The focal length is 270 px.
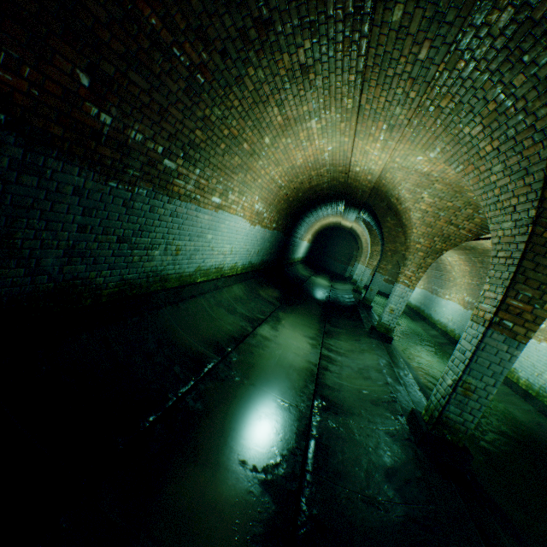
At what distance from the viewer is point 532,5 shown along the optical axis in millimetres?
2105

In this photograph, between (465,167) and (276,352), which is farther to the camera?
(276,352)

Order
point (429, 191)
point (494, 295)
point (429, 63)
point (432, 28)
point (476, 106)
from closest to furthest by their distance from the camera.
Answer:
point (432, 28) → point (429, 63) → point (476, 106) → point (494, 295) → point (429, 191)

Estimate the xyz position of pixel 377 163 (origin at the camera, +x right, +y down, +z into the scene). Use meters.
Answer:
(2.46, -2.60, 6.48)

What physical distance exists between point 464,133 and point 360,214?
1119 centimetres

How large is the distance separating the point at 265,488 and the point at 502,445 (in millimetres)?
6072

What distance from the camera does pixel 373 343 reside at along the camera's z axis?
7.84 meters

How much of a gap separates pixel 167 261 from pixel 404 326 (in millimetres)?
15324

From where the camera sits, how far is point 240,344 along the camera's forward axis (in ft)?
18.3

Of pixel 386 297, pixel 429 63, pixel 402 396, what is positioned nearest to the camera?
pixel 429 63

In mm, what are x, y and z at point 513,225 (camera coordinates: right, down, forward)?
(2979, -600, 3398)

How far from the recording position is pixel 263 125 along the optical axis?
4.71 m

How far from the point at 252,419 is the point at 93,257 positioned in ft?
9.26

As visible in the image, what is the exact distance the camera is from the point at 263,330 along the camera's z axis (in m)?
6.82

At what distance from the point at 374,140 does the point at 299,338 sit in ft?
16.1

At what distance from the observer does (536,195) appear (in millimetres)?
2975

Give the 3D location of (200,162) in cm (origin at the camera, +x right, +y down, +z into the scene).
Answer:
(-112, -169, 418)

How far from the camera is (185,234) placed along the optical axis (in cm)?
477

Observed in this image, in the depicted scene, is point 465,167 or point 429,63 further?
point 465,167

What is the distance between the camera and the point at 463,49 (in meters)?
2.79

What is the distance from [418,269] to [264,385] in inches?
236

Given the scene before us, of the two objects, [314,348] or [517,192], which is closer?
[517,192]

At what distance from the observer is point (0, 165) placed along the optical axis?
2008 mm
